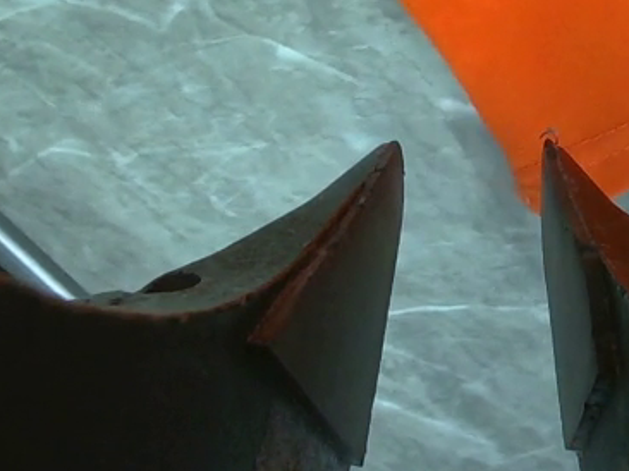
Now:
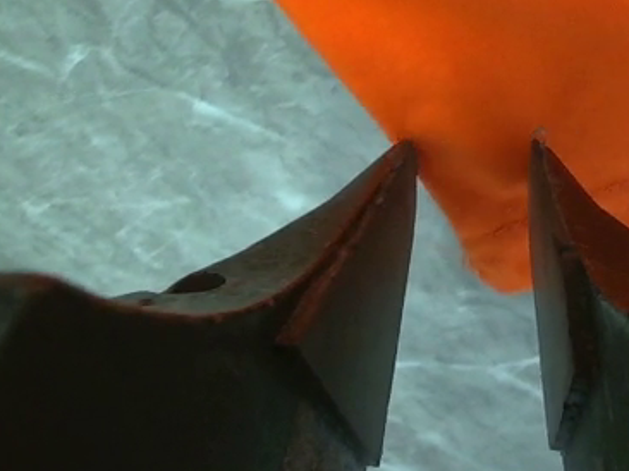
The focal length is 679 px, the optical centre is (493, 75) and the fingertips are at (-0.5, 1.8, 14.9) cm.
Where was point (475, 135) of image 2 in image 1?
[528, 67]
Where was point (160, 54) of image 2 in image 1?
[252, 2]
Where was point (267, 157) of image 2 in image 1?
[339, 99]
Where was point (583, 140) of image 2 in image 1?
[621, 70]
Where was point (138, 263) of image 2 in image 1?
[213, 212]
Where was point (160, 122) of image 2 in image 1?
[246, 69]
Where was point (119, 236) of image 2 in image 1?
[198, 184]
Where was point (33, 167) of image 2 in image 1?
[126, 117]
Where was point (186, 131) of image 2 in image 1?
[268, 76]
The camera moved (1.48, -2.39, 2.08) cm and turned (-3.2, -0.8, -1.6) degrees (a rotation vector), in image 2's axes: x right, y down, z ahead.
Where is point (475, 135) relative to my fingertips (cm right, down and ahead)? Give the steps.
In image 1: (528, 67)
Lens distortion: small
Corrected for the turn = (528, 67) rotated by (3.2, 0.8, 1.6) degrees = (538, 30)
Disparity in y = 30 - 135 = -105 px
Pixels from centre = 30 - 75 = -45 px
Depth = (focal length × move down - pixels from centre × move ahead) / disparity = (679 × (-2.39) - (-45) × 2.08) / (-105) = (-1622.81 - (-93.6)) / (-105) = -1529.21 / (-105) = 14.6 cm
Right of the camera = (x - centre x) × depth / focal length = (475 - 493) × 14.6 / 679 = -0.4 cm
Down from the camera = (y - centre y) × depth / focal length = (135 - 75) × 14.6 / 679 = 1.3 cm
From the fingertips = (right, down, depth) - fingertips = (-0.4, 1.3, 14.6) - (-0.5, 1.8, 14.9) = (0.1, -0.5, -0.3) cm
Would the fingertips close on that exact spot? yes
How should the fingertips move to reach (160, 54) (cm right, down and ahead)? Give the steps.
In image 1: (252, 2)
Lens distortion: small
Corrected for the turn = (252, 2) rotated by (3.2, 0.8, 1.6) degrees = (263, -43)
Disparity in x = 263 - 160 = 103 px
Pixels from centre = 263 - 493 = -230 px
Depth = (focal length × move right - pixels from centre × move ahead) / disparity = (679 × 1.48 - (-230) × 2.08) / 103 = (1004.92 - (-478.4)) / 103 = 1483.32 / 103 = 14.4 cm
Right of the camera = (x - centre x) × depth / focal length = (160 - 493) × 14.4 / 679 = -7.1 cm
Down from the camera = (y - centre y) × depth / focal length = (54 - 75) × 14.4 / 679 = -0.4 cm
From the fingertips = (right, down, depth) - fingertips = (-7.1, -0.4, 14.4) - (-0.5, 1.8, 14.9) = (-6.6, -2.2, -0.5) cm
Would the fingertips close on that exact spot? no
